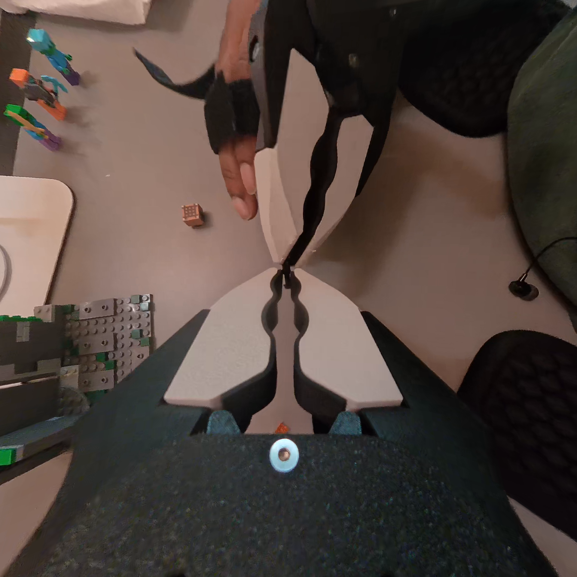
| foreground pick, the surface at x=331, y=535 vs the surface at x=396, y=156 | the surface at x=331, y=535 |
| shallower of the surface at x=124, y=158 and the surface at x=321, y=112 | the surface at x=321, y=112 |
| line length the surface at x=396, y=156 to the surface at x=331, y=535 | 0.289 meters |
